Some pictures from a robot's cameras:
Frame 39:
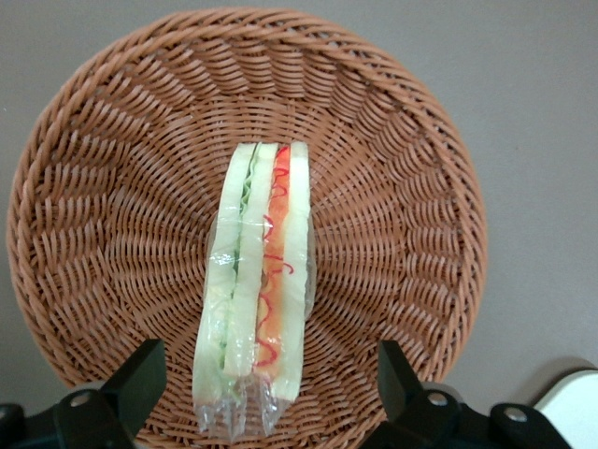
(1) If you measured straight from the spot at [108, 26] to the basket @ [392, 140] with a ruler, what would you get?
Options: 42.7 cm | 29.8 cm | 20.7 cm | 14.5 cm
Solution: 20.7 cm
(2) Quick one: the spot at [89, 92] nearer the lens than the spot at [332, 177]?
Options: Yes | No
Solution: Yes
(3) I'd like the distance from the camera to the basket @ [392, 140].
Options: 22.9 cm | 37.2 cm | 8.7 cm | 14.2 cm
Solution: 22.9 cm
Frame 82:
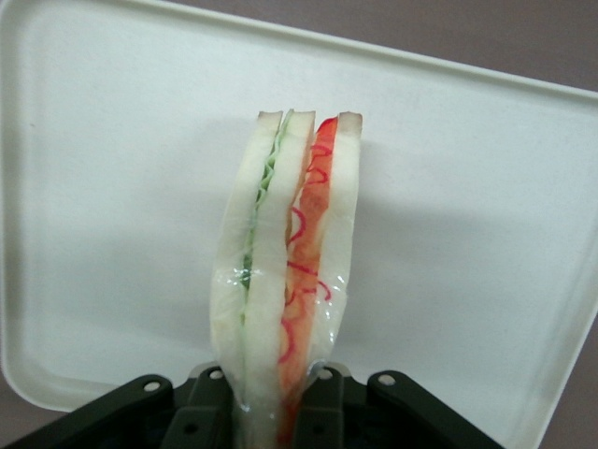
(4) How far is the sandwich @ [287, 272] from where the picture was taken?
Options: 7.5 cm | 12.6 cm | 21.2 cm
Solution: 12.6 cm
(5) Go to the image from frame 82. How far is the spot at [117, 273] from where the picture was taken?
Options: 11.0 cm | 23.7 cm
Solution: 23.7 cm
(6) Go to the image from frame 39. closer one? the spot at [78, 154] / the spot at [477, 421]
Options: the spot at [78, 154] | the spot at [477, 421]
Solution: the spot at [477, 421]
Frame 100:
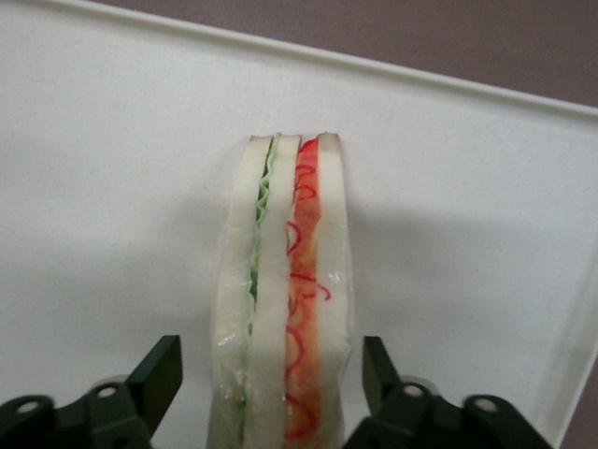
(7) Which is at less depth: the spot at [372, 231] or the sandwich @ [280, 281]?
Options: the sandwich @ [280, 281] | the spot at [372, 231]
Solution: the sandwich @ [280, 281]
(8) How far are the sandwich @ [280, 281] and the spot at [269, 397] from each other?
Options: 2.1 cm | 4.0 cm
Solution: 4.0 cm
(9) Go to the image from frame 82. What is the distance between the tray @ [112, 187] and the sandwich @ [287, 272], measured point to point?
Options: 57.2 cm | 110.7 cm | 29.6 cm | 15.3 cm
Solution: 15.3 cm
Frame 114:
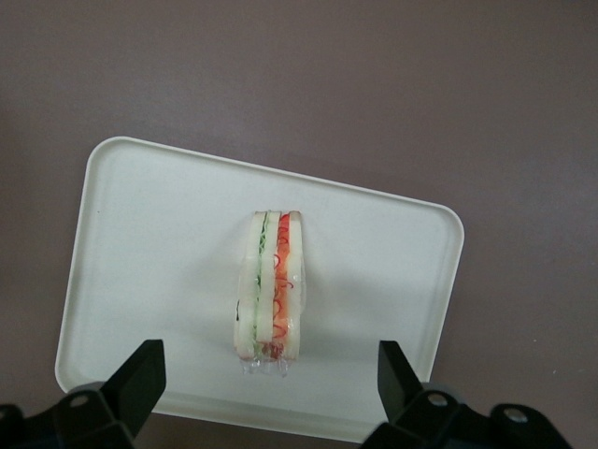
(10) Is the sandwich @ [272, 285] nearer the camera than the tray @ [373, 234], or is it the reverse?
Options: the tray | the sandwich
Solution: the sandwich
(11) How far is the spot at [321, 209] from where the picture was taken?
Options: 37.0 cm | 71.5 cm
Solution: 37.0 cm
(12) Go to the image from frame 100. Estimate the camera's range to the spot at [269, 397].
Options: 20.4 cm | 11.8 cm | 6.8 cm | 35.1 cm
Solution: 11.8 cm
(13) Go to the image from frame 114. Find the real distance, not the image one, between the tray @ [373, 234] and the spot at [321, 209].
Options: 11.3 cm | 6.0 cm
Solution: 6.0 cm
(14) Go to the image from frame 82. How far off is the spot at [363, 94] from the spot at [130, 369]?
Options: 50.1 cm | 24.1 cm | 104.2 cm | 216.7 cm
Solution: 24.1 cm
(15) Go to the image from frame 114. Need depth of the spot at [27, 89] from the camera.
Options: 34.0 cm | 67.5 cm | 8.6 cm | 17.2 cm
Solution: 34.0 cm
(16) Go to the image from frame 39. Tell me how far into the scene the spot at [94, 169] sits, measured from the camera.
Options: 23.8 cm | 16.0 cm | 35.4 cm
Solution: 23.8 cm
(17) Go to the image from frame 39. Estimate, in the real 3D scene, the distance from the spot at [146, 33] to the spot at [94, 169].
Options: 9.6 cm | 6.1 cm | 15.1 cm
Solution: 9.6 cm
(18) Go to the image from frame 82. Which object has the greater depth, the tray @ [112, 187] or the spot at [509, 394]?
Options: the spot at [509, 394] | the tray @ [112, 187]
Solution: the spot at [509, 394]
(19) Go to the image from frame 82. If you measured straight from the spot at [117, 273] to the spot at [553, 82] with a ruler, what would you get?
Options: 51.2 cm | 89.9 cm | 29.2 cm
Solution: 29.2 cm
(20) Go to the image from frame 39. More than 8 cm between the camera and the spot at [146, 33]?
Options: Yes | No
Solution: Yes
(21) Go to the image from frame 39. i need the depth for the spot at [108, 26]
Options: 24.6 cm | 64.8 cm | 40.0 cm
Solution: 24.6 cm
